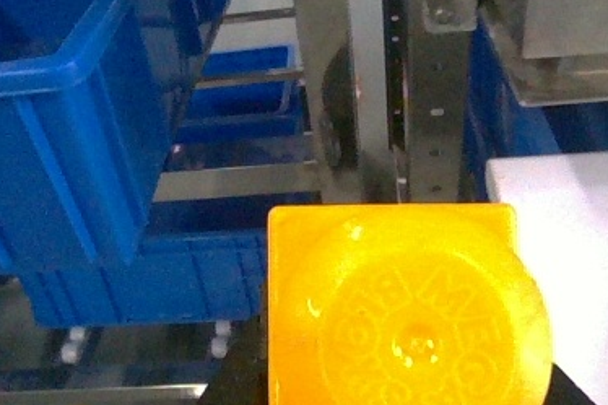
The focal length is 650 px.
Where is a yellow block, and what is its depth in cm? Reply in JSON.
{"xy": [412, 339], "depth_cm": 7.2}
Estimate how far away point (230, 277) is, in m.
0.913
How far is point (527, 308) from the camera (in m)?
0.069
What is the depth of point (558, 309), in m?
0.375
